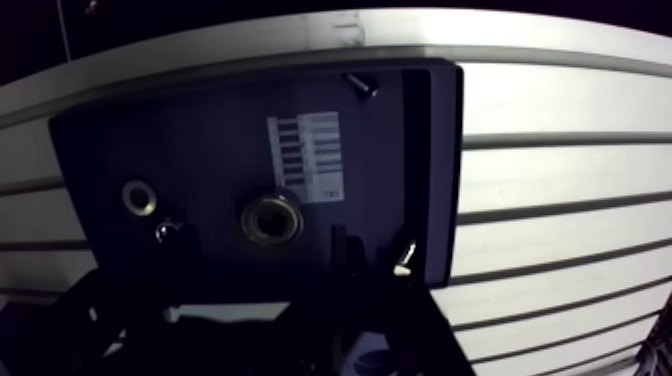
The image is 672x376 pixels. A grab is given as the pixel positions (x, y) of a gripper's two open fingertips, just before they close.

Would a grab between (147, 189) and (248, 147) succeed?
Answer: No

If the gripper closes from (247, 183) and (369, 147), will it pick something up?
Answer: No

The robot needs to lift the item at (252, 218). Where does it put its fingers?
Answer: [[225, 203], [322, 226]]

